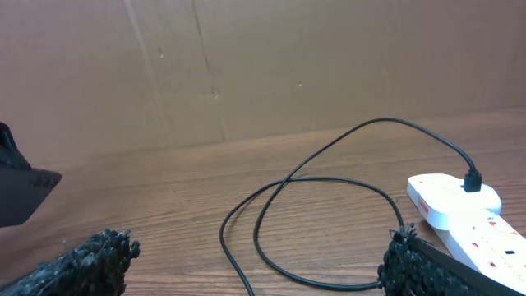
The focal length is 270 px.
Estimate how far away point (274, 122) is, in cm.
62.9
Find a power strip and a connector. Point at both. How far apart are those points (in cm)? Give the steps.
Power strip: pixel (485, 243), depth ~ 25.6 cm
Connector: pixel (473, 176), depth ~ 26.7 cm
Gap across the image ~ 6.4 cm
Depth gap = 26.7 - 25.6 = 1.1 cm
Straight-line distance = sqrt(gap across the image**2 + depth gap**2) = sqrt(6.4**2 + 1.1**2) = 6.5 cm
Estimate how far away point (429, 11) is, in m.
0.506
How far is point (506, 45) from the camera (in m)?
0.518
